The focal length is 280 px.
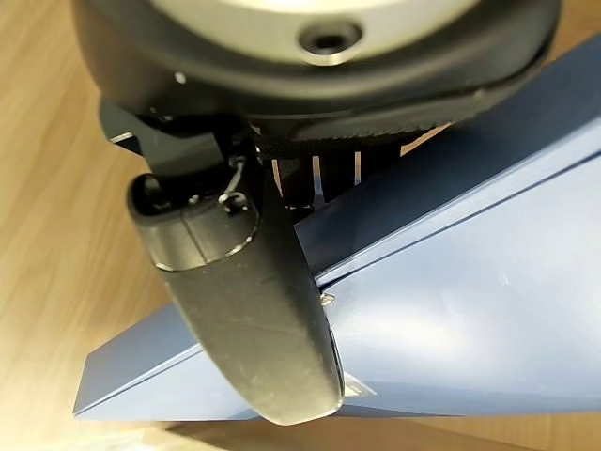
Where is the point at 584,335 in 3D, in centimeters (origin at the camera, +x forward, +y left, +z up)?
(12.2, -12.4, -4.4)

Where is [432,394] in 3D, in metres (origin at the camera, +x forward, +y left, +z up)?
(0.175, -0.082, -0.099)

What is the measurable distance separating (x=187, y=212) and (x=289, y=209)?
0.071 m

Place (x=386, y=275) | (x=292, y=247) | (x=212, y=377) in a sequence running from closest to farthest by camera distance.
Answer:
1. (x=292, y=247)
2. (x=386, y=275)
3. (x=212, y=377)

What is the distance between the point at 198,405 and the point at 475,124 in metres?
0.196

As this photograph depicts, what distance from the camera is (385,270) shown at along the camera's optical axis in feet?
0.328

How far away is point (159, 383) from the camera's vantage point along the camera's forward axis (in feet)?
0.469

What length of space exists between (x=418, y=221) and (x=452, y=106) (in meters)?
0.041

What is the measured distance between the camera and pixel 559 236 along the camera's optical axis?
89mm

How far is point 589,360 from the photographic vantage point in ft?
0.448

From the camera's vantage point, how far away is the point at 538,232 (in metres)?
0.089

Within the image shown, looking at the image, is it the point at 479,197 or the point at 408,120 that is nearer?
the point at 408,120

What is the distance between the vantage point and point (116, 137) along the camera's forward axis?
0.189ft

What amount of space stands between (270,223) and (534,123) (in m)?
0.081

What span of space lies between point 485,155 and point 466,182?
0.035 feet

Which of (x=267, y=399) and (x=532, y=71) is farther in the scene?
(x=267, y=399)

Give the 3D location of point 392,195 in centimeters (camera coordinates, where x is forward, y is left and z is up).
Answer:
(9.7, -3.2, 1.3)

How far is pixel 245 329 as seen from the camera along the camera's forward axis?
72 mm

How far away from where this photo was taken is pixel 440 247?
0.094m

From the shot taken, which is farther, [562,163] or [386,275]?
[386,275]

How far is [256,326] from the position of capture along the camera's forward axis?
0.237 feet

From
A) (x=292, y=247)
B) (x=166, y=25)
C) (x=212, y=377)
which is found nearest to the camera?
(x=166, y=25)

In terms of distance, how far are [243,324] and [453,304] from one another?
0.285ft
